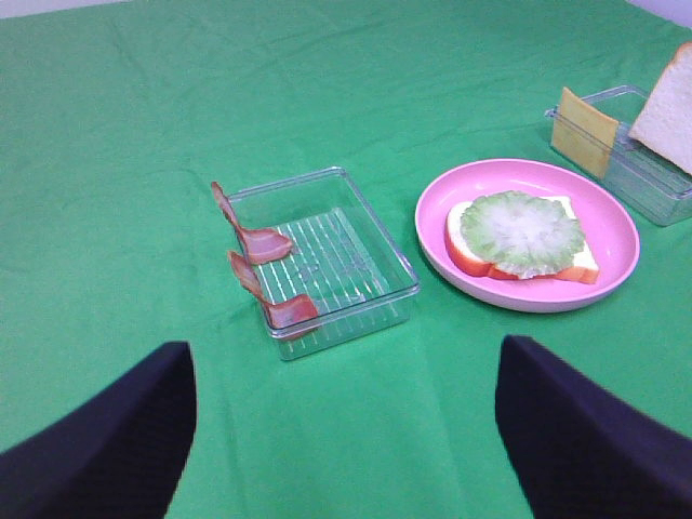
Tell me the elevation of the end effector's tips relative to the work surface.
0.276 meters

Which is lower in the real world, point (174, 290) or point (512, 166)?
point (174, 290)

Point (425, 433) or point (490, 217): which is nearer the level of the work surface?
point (425, 433)

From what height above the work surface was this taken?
0.380 meters

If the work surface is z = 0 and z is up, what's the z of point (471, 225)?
0.028 meters

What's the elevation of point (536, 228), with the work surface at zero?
0.028 meters

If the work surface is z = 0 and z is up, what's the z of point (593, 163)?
0.018 meters

